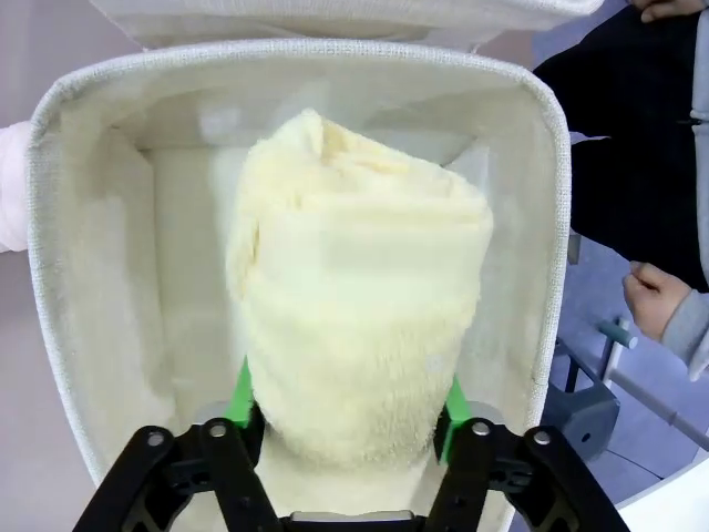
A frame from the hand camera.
Between point 505,102 and the yellow towel @ 355,288, the lens is nearest to the yellow towel @ 355,288.
Point 124,202 is at a depth of 186 millimetres.
Weighing point 553,267 against point 164,254 for camera distance, the nearer is point 553,267.
Point 164,254 and the yellow towel @ 355,288 are 189 millimetres apart.
